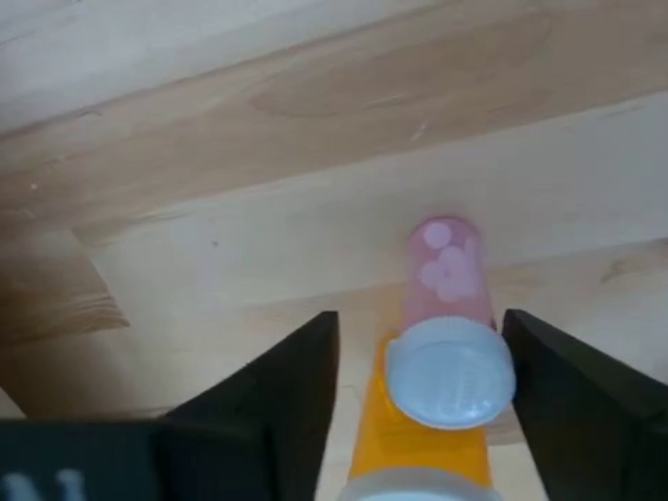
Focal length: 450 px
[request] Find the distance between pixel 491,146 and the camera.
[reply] Roughly 0.123 meters from the viewpoint.
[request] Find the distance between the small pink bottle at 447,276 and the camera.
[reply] Roughly 0.114 meters from the viewpoint.
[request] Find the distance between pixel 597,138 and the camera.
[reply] Roughly 0.116 meters from the viewpoint.
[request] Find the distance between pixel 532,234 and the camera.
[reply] Roughly 0.133 meters from the viewpoint.
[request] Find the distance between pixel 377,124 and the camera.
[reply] Roughly 0.127 meters from the viewpoint.
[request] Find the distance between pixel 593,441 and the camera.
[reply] Roughly 0.063 meters from the viewpoint.
